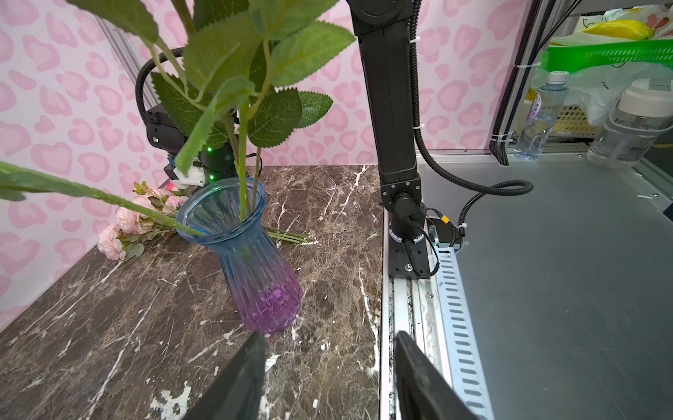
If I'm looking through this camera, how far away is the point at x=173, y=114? approximately 136 millimetres
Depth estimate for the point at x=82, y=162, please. approximately 597 millimetres
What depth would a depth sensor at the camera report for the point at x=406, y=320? approximately 366 millimetres
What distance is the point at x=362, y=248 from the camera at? approximately 476 millimetres
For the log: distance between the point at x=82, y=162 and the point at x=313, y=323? approximately 698 millimetres
